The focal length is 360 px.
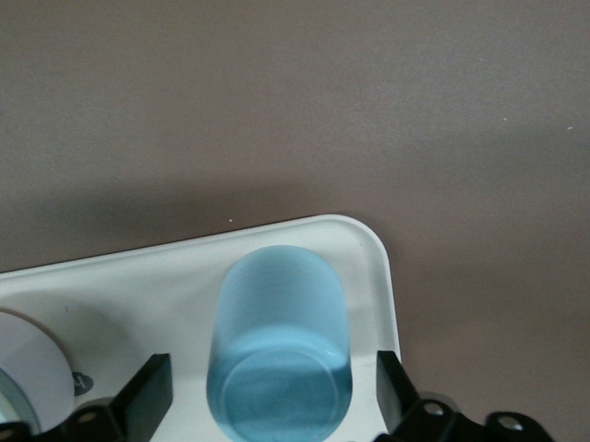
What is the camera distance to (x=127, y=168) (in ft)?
0.64

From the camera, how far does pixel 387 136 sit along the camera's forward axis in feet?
0.66

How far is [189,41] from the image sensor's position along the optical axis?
0.605 feet

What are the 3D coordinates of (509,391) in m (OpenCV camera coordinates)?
(0.141, 0.112, 0.237)

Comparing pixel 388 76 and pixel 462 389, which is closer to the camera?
pixel 388 76

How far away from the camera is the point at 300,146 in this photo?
198 millimetres

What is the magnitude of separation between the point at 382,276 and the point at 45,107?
0.21 m

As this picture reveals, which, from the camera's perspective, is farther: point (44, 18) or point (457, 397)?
point (457, 397)

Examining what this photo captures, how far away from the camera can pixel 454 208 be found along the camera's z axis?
0.689 ft

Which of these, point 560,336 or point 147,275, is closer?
point 147,275

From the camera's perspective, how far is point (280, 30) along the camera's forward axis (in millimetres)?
186

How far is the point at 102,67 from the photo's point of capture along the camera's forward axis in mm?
184

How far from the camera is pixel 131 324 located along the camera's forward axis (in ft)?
0.69

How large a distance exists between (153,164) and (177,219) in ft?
0.11

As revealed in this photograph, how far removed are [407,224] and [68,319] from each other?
20.7 centimetres

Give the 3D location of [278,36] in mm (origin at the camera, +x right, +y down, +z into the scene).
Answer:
(-10, -99, 186)

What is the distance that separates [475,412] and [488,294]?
85mm

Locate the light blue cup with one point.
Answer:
(279,345)
